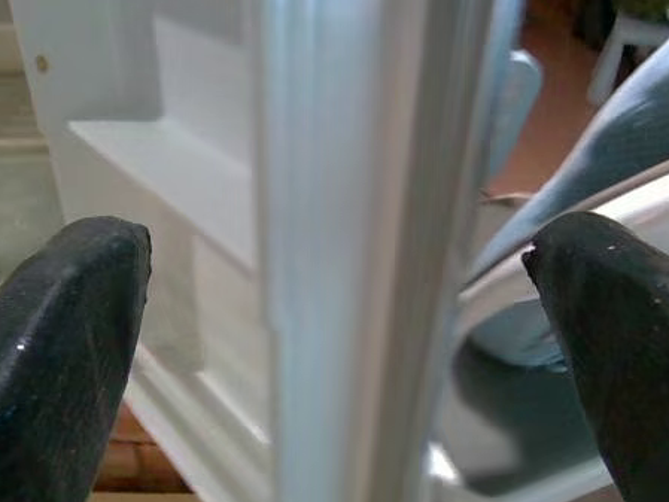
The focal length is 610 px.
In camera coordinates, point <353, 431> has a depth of 410 mm.
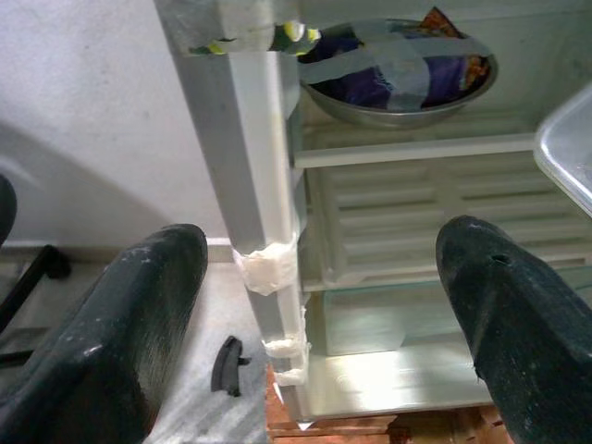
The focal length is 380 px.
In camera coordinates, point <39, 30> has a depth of 538 mm.
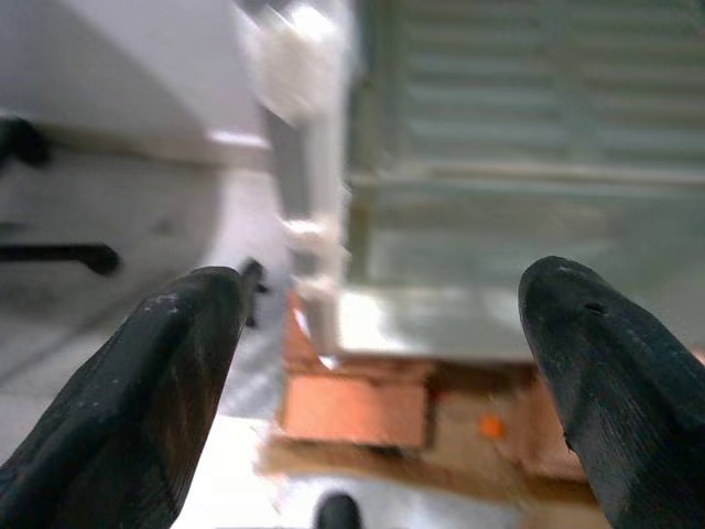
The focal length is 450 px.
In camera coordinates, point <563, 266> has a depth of 91 mm.
